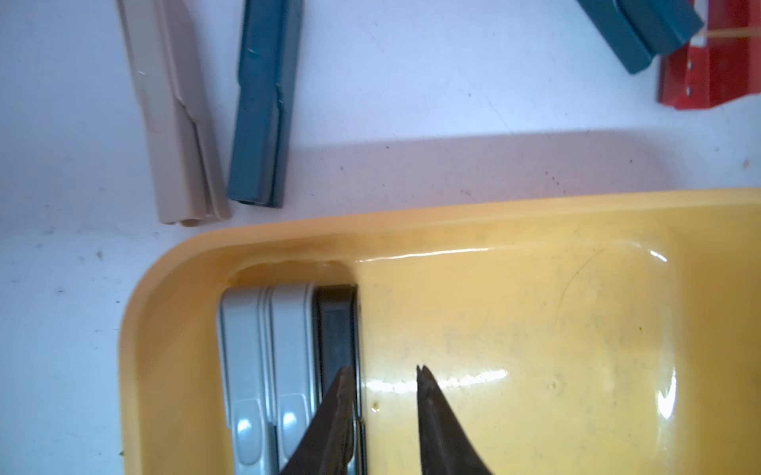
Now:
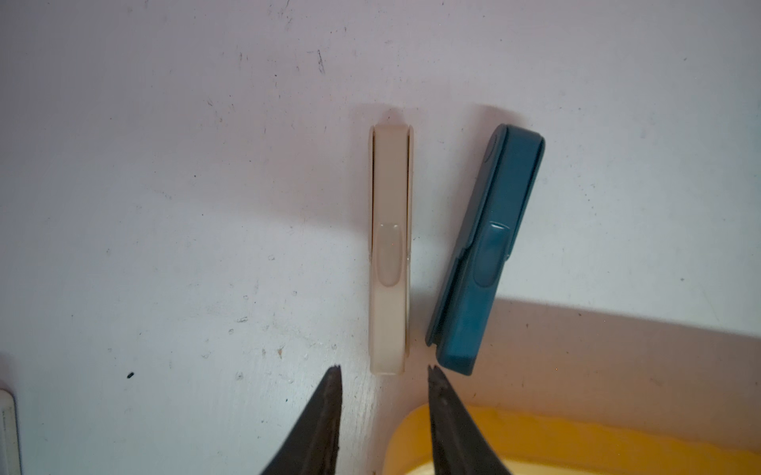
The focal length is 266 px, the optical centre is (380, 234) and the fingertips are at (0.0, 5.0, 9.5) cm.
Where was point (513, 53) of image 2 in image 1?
out of view
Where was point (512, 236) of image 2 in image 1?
[278, 60]
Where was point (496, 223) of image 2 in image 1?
[255, 47]
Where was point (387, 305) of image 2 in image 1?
[161, 150]
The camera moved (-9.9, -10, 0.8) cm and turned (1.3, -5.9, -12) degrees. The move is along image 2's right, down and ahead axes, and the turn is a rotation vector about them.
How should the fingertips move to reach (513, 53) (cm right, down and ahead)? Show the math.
In image 1: out of view, so can't triangulate
Depth ≈ 18.2 cm
Right of the camera ≈ 9.1 cm
Down from the camera ≈ -11.6 cm
From the fingertips = (right, down, depth) − fingertips = (9.1, -11.6, 18.2) − (0.0, 5.0, 9.5) = (9.1, -16.6, 8.7) cm
Is that point where the fingertips would close? no
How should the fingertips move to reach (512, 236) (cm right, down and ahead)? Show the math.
In image 1: (278, 60)
Lens distortion: small
With the camera's turn undone = (278, 60) rotated by (-1.3, 5.9, 12) degrees = (345, 59)
Shift in y = 59 − 236 = -177 px
Pixels from centre = 59 − 234 = -175 px
Depth = (focal length × move down − pixels from centre × move ahead) / shift = (266 × (-10) − (-175) × 0.8) / (-177) = (-2660 − (-140)) / (-177) = -2520 / (-177) = 14.2 cm
Right of the camera = (x − centre x) × depth / focal length = (512 − 380) × 14.2 / 266 = 7.0 cm
Down from the camera = (y − centre y) × depth / focal length = (236 − 234) × 14.2 / 266 = 0.1 cm
From the fingertips = (right, down, depth) − fingertips = (7.0, 0.1, 14.2) − (0.0, 5.0, 9.5) = (7.0, -4.9, 4.7) cm
Is that point where the fingertips would close? no
